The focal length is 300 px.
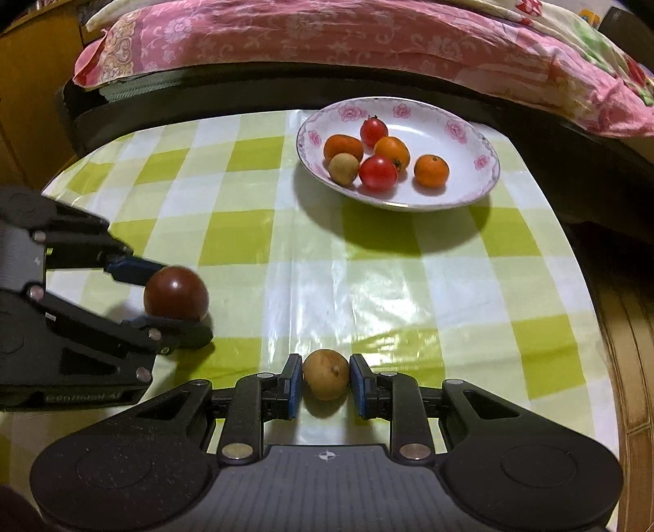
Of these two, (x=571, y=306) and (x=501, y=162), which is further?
(x=501, y=162)

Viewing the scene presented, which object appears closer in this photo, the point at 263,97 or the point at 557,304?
the point at 557,304

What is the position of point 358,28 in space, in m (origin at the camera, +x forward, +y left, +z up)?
(0.243, -0.033, 0.289)

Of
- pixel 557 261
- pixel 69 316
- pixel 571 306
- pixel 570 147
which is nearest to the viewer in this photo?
pixel 69 316

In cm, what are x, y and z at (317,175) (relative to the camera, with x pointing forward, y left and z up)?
(21.2, 0.9, 8.3)

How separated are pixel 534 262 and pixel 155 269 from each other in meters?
0.273

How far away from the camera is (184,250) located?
219 mm

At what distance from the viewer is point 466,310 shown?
0.612 ft

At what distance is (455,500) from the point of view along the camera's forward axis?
4.1 cm

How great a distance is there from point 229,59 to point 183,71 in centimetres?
7.3

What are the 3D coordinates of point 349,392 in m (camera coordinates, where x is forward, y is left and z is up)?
(0.162, -0.011, -0.058)

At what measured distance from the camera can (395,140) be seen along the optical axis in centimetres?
23.5

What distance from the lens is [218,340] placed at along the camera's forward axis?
0.591 feet

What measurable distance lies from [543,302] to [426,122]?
21.8 centimetres

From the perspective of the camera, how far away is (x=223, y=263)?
0.696 feet

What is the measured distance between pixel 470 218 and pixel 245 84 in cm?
29.5

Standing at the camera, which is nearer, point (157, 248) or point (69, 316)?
point (69, 316)

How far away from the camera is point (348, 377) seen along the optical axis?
13.8cm

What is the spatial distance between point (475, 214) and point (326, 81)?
225 millimetres

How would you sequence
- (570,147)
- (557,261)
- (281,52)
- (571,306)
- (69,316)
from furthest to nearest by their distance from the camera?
(570,147), (281,52), (557,261), (571,306), (69,316)

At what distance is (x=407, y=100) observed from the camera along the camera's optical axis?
27.8 centimetres

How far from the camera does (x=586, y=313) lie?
17.6cm

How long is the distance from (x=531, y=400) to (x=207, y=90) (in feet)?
1.476
